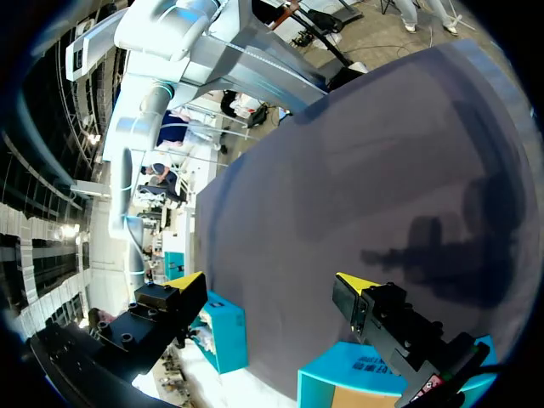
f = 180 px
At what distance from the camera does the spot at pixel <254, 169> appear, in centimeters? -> It's about 66.8 centimeters away.
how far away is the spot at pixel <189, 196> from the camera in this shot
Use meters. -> About 3.676 meters from the camera.
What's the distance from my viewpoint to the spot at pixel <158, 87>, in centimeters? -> Close to 47.9 centimeters.
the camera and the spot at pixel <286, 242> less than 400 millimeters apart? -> no
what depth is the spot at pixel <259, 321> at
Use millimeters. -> Depth: 535 millimeters.
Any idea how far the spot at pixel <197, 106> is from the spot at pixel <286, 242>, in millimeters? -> Straight line: 3203 millimeters.
